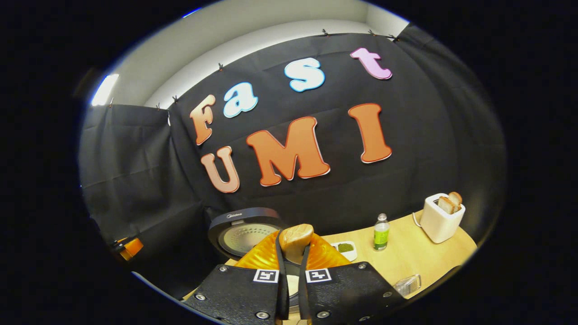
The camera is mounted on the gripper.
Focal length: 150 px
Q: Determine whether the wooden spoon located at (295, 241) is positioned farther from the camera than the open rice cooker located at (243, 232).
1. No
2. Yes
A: 1
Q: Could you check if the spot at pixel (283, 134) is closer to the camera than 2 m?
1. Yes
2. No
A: 1
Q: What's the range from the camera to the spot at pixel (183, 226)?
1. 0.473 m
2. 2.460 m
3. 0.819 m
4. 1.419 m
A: 3
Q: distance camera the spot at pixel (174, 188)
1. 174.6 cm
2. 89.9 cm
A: 2
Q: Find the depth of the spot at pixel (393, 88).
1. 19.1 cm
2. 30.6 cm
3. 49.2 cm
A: 3
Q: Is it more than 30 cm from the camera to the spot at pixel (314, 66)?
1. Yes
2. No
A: 1
